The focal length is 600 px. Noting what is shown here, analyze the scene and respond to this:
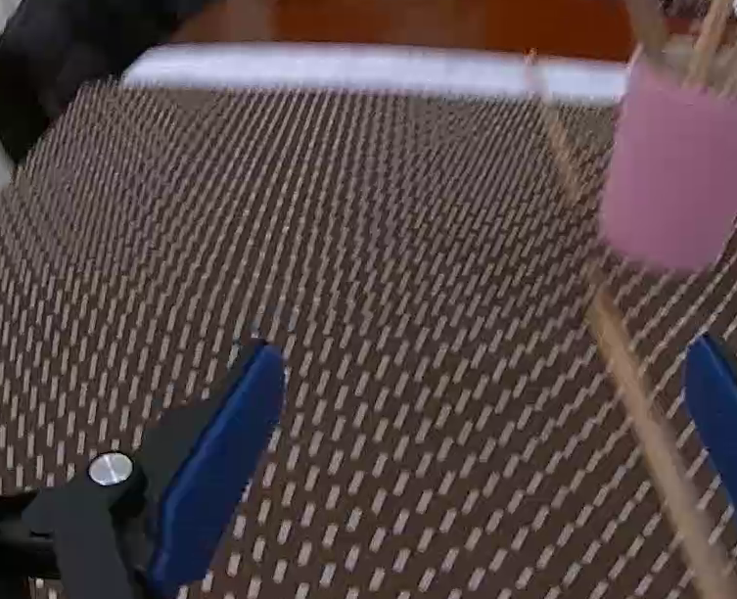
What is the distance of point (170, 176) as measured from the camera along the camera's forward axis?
1.256 ft

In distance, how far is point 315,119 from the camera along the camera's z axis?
0.43 m

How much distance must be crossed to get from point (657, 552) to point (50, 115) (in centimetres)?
60.6

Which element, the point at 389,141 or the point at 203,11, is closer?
the point at 389,141

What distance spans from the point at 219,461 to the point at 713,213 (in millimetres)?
282

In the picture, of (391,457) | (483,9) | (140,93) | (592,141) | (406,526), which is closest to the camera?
(406,526)

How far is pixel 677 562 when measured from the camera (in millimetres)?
191

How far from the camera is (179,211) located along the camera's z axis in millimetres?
355

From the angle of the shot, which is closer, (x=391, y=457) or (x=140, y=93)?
(x=391, y=457)

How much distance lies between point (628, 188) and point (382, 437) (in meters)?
0.18

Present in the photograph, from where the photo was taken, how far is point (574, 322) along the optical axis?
0.933ft

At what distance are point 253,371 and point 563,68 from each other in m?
0.50

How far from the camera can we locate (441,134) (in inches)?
16.45

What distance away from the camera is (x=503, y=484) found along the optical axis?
0.740 feet

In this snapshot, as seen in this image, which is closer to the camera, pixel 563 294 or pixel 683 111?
pixel 683 111

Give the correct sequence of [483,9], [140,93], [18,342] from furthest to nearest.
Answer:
[483,9]
[140,93]
[18,342]

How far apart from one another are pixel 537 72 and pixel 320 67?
7.71 inches

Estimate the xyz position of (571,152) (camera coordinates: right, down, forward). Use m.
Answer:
(0.142, -0.102, 0.398)

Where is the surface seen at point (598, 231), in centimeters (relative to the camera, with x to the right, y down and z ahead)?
(13.5, -3.8, 33.5)

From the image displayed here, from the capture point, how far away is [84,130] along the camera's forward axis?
0.42m

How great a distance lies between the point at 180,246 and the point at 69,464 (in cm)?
14.5

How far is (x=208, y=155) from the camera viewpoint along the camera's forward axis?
0.40 m

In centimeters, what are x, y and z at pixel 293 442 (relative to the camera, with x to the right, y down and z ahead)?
(-3.2, 5.9, 24.4)
